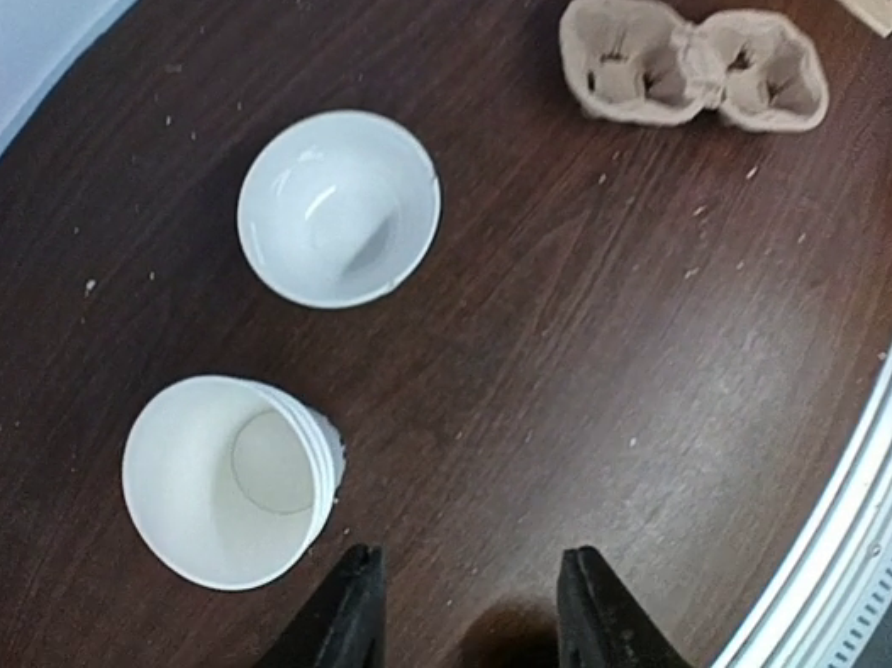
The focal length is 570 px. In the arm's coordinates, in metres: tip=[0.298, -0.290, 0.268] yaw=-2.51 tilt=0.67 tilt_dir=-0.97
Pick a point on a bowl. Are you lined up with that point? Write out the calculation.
Bowl: pixel (338, 205)
Going straight down, the gripper lands at: (462, 462)
Offset right in the picture ≈ -0.082 m
Offset up in the picture ≈ 0.161 m
Picture right, in the arm's axes = (cos(yaw), sin(yaw)) = (cos(-2.51), sin(-2.51)) = (-0.807, -0.590)
Picture up, in the arm's axes = (-sin(yaw), cos(yaw)) = (0.590, -0.807)
Move = offset right × picture right + offset up × picture up = -0.082 × (-0.807, -0.590) + 0.161 × (0.590, -0.807) = (0.161, -0.082) m
Goal = tip + move = (0.298, -0.290) + (0.161, -0.082) = (0.459, -0.372) m
Distance to move = √(0.161² + (-0.082)²) = 0.181 m
Lined up (within 0.02 m)? 0.181 ≥ 0.02, so no
